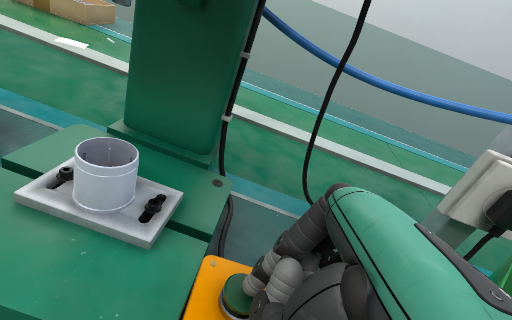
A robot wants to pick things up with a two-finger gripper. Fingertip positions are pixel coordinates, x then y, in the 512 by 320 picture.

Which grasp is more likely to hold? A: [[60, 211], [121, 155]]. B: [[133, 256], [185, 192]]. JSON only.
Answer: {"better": "A", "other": "off_balance"}

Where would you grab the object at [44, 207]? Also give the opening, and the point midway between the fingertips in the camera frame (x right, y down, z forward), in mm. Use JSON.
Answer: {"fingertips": [[40, 174], [163, 178]], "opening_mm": 90, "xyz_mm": [-124, 14, 223]}

